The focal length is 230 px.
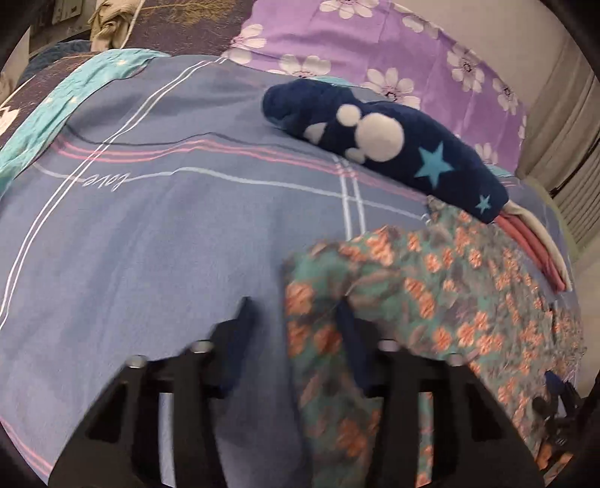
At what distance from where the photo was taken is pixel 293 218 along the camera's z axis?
164mm

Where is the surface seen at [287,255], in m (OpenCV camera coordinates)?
(-0.007, 0.007, 0.144)

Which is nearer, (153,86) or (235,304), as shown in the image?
(235,304)

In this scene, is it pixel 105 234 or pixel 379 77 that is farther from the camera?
pixel 379 77

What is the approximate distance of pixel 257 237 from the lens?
148 millimetres

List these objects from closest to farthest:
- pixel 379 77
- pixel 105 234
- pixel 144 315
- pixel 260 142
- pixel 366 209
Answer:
pixel 144 315 → pixel 105 234 → pixel 366 209 → pixel 260 142 → pixel 379 77

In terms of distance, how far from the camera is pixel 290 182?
0.620ft

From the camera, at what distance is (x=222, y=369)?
6.4cm

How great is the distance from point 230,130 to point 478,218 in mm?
344

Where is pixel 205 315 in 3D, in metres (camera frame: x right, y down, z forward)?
(-0.049, 0.038, 0.112)

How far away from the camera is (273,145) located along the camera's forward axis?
231 millimetres

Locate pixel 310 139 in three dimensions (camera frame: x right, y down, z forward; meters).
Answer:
(0.016, -0.137, 0.281)

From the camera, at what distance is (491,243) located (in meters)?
0.225

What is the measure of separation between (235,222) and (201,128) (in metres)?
0.173

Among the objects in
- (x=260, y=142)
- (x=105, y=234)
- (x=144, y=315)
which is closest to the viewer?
(x=144, y=315)

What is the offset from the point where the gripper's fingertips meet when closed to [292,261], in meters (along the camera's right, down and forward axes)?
(-0.003, -0.025, 0.002)

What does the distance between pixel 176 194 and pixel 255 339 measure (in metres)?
0.121

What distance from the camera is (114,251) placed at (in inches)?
4.83

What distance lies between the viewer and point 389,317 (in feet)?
0.408

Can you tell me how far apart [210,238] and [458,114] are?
105.8 centimetres

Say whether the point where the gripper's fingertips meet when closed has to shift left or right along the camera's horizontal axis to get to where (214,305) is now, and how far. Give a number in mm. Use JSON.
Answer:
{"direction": "left", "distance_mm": 45}

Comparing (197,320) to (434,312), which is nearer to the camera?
(197,320)

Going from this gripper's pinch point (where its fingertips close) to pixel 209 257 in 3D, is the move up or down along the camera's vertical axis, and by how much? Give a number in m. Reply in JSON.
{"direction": "up", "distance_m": 0.027}

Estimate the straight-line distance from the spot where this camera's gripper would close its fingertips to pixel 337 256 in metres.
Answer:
0.038

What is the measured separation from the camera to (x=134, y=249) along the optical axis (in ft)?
0.409

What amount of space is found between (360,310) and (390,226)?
0.245 feet

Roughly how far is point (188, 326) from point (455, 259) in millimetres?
209
